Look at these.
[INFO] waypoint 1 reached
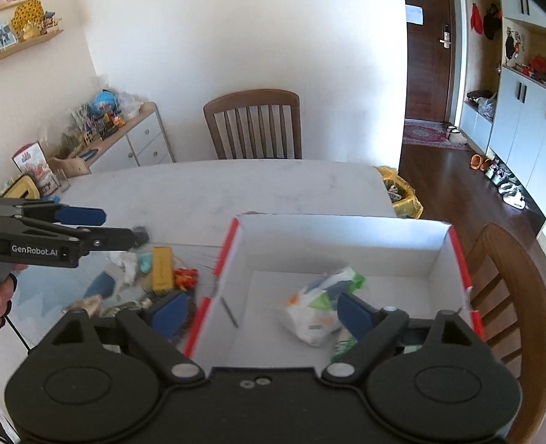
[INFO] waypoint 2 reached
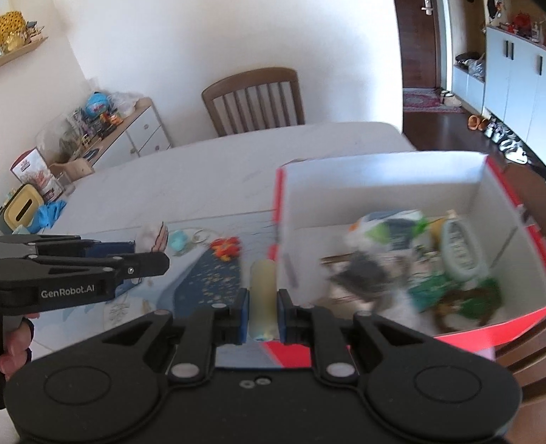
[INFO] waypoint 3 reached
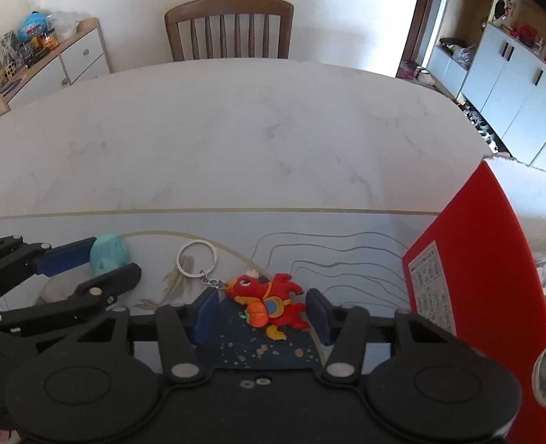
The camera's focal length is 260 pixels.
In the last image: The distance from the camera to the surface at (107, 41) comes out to 74cm.
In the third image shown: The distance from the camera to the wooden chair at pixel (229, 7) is 68cm.
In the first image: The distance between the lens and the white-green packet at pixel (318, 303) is 29cm.
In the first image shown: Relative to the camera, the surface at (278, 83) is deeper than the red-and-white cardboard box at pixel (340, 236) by 79cm.
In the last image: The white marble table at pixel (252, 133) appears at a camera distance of 26cm.
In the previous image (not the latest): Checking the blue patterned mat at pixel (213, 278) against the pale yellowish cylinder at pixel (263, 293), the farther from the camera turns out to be the blue patterned mat.
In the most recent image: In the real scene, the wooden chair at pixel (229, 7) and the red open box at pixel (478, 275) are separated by 100cm, point to point.
